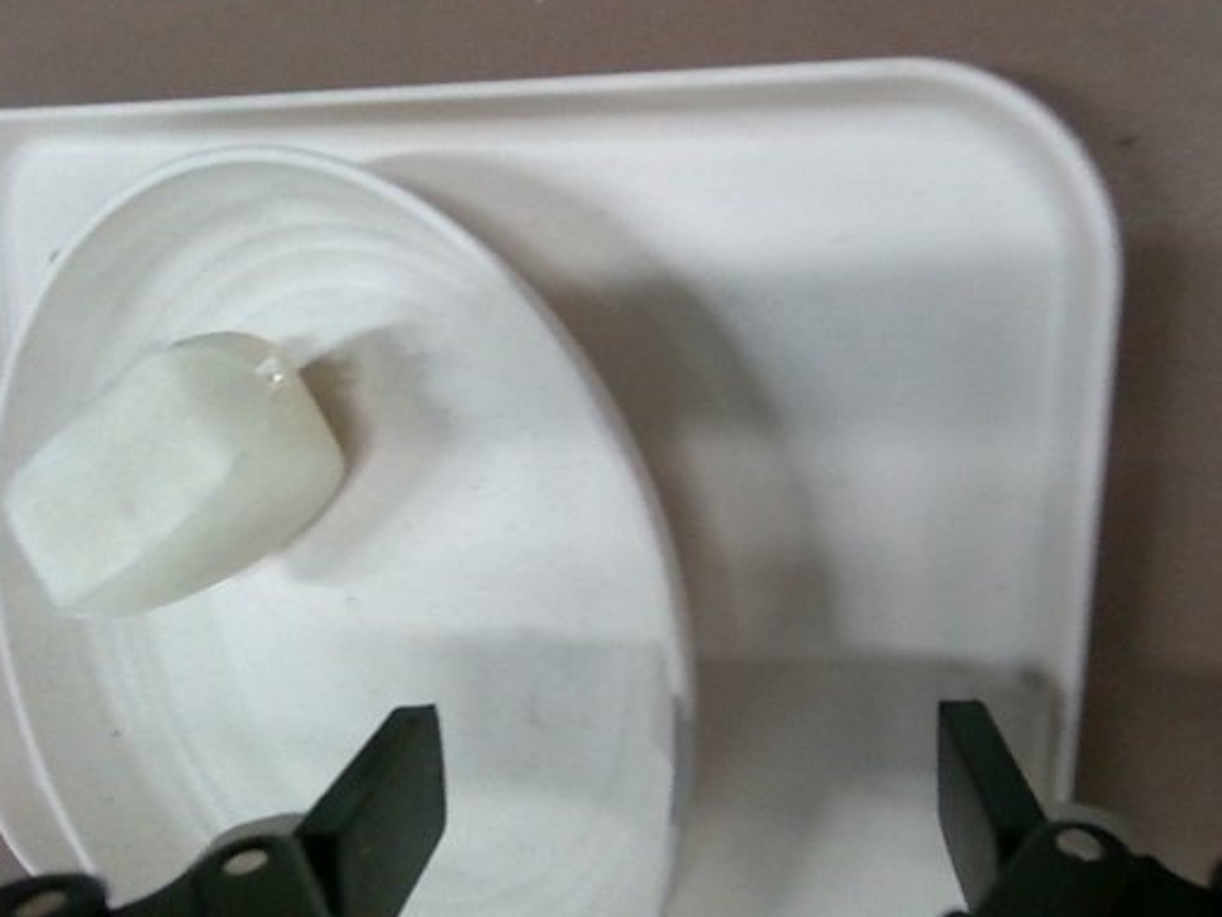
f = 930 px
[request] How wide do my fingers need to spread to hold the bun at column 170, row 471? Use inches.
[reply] Probably around 1.7 in.
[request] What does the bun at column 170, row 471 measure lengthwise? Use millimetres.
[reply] 62 mm or so.
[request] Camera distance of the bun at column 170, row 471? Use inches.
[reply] Approximately 6.6 in.
